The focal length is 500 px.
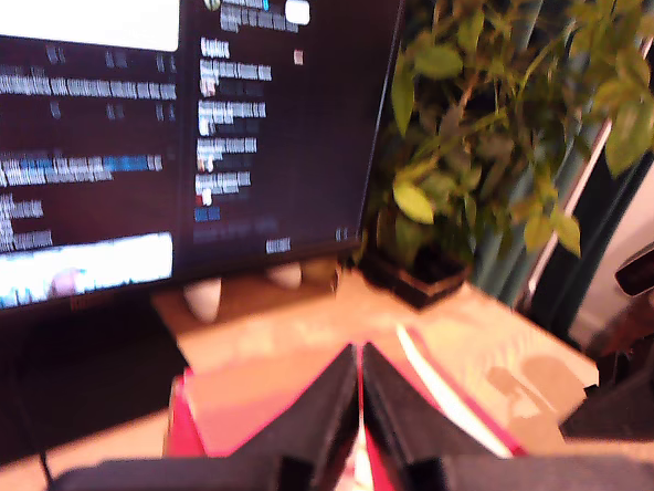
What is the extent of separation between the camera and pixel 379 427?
0.314ft

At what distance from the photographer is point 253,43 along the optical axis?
1.238ft

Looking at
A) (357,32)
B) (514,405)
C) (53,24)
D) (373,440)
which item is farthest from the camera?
(514,405)

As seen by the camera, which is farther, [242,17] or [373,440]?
[242,17]

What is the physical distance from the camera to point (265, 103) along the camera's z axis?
0.406 m

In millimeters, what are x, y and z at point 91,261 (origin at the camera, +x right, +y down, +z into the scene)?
(-172, 12, 375)

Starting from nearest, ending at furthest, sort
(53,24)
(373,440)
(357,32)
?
(373,440)
(53,24)
(357,32)

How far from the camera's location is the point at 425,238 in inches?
23.97

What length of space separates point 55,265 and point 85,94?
0.399 ft

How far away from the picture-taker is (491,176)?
2.136 ft

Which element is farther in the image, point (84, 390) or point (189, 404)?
point (84, 390)

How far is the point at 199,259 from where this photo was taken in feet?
1.420

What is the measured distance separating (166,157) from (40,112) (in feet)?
0.278

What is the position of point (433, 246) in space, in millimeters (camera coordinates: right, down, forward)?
(166, 1, 769)

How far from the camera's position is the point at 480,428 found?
0.366 meters

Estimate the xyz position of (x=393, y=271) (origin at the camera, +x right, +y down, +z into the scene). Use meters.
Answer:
(0.092, 0.036, 0.685)

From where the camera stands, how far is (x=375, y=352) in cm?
12.3

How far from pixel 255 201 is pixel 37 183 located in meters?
0.166

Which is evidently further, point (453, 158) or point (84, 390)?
point (453, 158)

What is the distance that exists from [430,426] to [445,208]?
538 mm

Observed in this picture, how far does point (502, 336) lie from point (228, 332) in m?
0.365

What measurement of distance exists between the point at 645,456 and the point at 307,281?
1.446 feet

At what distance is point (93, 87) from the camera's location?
0.327 m
